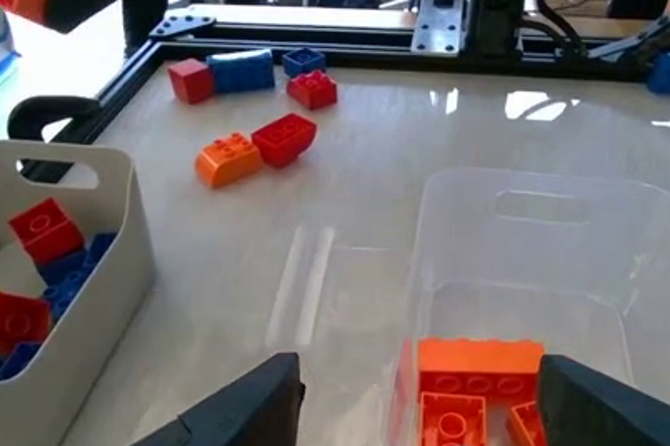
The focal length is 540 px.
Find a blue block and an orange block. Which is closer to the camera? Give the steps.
Blue block: at (240, 69), depth ≈ 53.4 cm
Orange block: at (229, 158), depth ≈ 43.2 cm
Depths: 43.2 < 53.4
Answer: orange block
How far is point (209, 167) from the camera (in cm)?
43.3
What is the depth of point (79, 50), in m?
2.682
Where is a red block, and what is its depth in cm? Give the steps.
Location: (280, 137)
Endpoints: (262, 154), (311, 121)
Size in pixels = √((311 - 262)² + (154 - 121)²) = 59 px
Actual size ≈ 5.1 cm
Depth = focal length × actual size / size in pixels = 540 × 5.1 / 59 = 46.7 cm
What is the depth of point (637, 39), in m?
0.527
